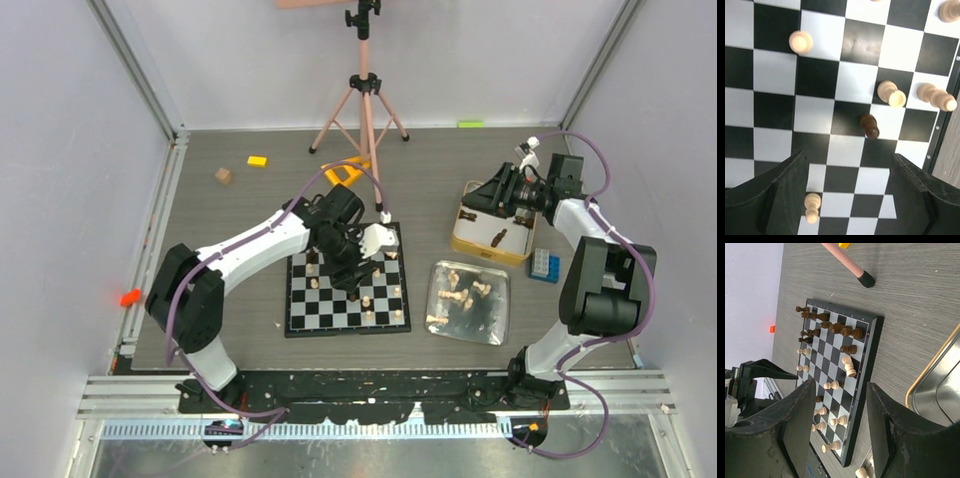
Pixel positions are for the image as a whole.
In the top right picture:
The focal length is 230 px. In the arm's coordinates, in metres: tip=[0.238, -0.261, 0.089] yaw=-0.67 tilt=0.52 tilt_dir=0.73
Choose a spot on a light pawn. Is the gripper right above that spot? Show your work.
Light pawn: pixel (812, 206)
Going straight down, the gripper lands at: (841, 126)
Offset right in the picture ≈ -0.030 m
Offset up in the picture ≈ -0.077 m
Picture right, in the arm's axes = (cos(yaw), sin(yaw)) = (cos(-0.67), sin(-0.67)) = (0.784, -0.621)
Picture up, in the arm's axes = (-sin(yaw), cos(yaw)) = (0.621, 0.784)
Move = offset right × picture right + offset up × picture up = -0.030 × (0.784, -0.621) + (-0.077) × (0.621, 0.784) = (-0.071, -0.042) m
Goal = tip + move = (0.238, -0.261) + (-0.071, -0.042) = (0.167, -0.303) m
Length of the move = √((-0.071)² + (-0.042)²) = 0.082 m
Lined up (within 0.02 m)? 0.082 ≥ 0.02, so no
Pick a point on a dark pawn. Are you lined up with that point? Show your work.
Dark pawn: pixel (869, 126)
Going straight down, the gripper lands at: (841, 126)
Offset right in the picture ≈ 0.022 m
Offset up in the picture ≈ 0.006 m
Picture right, in the arm's axes = (cos(yaw), sin(yaw)) = (cos(-0.67), sin(-0.67)) = (0.784, -0.621)
Picture up, in the arm's axes = (-sin(yaw), cos(yaw)) = (0.621, 0.784)
Move = offset right × picture right + offset up × picture up = 0.022 × (0.784, -0.621) + 0.006 × (0.621, 0.784) = (0.021, -0.009) m
Goal = tip + move = (0.238, -0.261) + (0.021, -0.009) = (0.259, -0.270) m
Length of the move = √(0.021² + (-0.009)²) = 0.023 m
Lined up (within 0.02 m)? 0.023 ≥ 0.02, so no
